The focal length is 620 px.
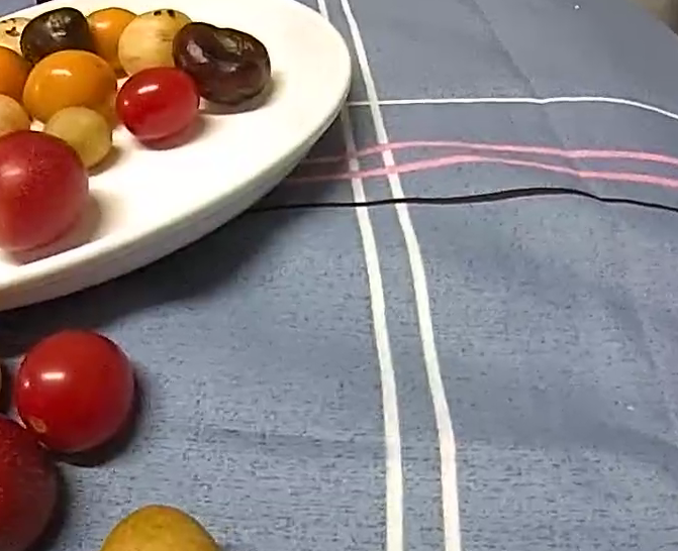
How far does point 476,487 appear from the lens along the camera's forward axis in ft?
0.455

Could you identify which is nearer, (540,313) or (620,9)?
(540,313)

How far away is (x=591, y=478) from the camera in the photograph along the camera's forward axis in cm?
13.9

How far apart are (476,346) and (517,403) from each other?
21 mm

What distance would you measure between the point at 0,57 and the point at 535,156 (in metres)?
0.232

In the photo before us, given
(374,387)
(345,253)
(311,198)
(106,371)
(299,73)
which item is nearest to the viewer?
(106,371)

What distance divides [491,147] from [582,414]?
0.115m

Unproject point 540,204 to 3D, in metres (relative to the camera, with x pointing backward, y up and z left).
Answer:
(-0.209, 0.027, -0.071)

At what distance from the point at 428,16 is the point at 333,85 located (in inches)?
5.60

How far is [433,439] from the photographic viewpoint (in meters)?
0.148

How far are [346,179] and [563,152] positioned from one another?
0.088 metres

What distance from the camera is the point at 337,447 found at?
0.147 metres

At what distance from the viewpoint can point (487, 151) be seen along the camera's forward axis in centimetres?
23.1

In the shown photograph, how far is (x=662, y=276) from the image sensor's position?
0.188 metres

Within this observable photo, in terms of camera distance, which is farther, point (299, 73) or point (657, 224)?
point (299, 73)

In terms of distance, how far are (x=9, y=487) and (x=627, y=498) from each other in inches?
5.75

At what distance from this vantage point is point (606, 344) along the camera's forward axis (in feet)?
0.558

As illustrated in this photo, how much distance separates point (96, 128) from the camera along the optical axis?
0.727 ft

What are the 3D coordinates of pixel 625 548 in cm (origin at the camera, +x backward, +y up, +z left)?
(-12.6, -5.7, -7.2)

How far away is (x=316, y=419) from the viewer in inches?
6.01

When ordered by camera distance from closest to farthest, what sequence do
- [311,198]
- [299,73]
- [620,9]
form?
[311,198]
[299,73]
[620,9]

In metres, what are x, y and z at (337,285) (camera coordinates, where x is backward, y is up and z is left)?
(-0.186, -0.003, 0.000)

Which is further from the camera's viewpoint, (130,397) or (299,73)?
(299,73)
